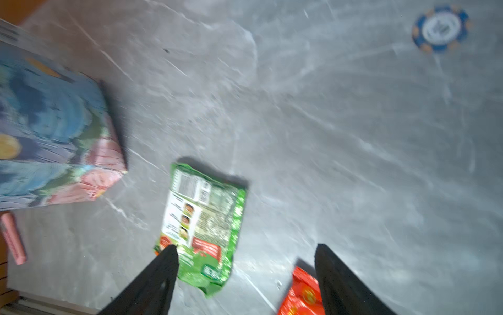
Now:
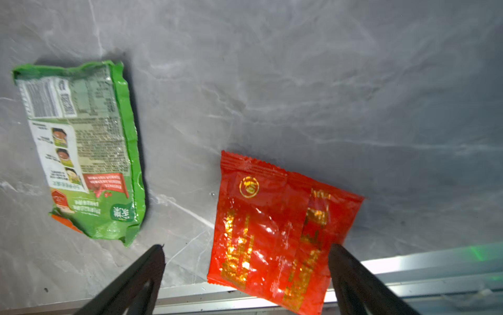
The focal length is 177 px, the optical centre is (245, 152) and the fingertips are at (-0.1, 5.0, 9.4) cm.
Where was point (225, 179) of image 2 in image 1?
[295, 284]
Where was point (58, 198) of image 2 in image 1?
[164, 241]
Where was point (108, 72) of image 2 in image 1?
[237, 191]
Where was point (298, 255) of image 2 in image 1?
out of view
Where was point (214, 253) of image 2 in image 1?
out of view
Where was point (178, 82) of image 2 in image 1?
[275, 211]
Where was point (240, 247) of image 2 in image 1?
out of view
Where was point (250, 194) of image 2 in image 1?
[309, 302]
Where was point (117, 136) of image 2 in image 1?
[227, 225]
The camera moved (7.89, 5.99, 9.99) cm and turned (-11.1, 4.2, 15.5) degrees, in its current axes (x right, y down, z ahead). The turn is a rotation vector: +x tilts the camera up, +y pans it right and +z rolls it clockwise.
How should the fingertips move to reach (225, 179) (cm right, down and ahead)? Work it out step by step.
Same point in image 1: (295, 284)
Lens distortion: small
With the camera's turn undone = (295, 284) rotated by (11.1, -4.2, -15.5) degrees = (302, 221)
Disparity in x = 302 - 225 = 77 px
Pixels from centre = 302 - 245 = 57 px
Depth = (focal length * move right - pixels from centre * move ahead) / disparity = (177 * 7.89 - 57 * 9.99) / 77 = (1396.53 - 569.43) / 77 = 827.1 / 77 = 10.7 cm
Right of the camera = (x - centre x) * depth / focal length = (225 - 245) * 10.7 / 177 = -1.2 cm
Down from the camera = (y - centre y) * depth / focal length = (179 - 152) * 10.7 / 177 = 1.6 cm
Offset = (right, down, depth) - fingertips = (-1.2, 1.6, 10.7) - (-0.1, 5.0, 9.4) = (-1.1, -3.4, 1.3) cm
Between the fingers? no
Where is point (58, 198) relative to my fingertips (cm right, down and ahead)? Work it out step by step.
Same point in image 1: (164, 241)
Lens distortion: small
With the camera's turn undone = (164, 241) rotated by (11.1, -4.2, -15.5) degrees = (177, 222)
Disparity in x = 177 - 58 = 119 px
Pixels from centre = 177 - 245 = -68 px
Depth = (focal length * move right - pixels from centre * move ahead) / disparity = (177 * 7.89 - (-68) * 9.99) / 119 = (1396.53 - (-679.32)) / 119 = 2075.85 / 119 = 17.4 cm
Right of the camera ~ -18.5 cm
Down from the camera ~ 4.3 cm
Offset = (right, down, depth) - fingertips = (-18.5, 4.3, 17.4) - (-0.1, 5.0, 9.4) = (-18.4, -0.7, 8.0) cm
Between the fingers? no
